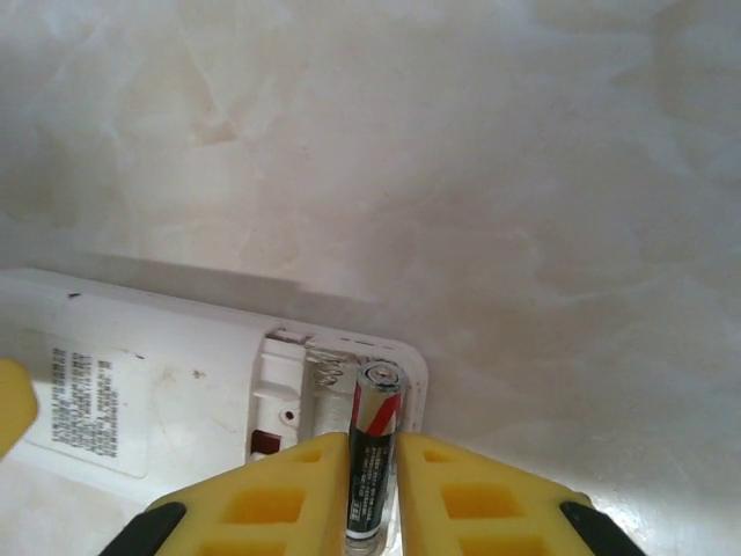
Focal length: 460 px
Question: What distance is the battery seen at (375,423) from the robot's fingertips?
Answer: 8 mm.

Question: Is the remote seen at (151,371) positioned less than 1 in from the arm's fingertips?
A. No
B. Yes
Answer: A

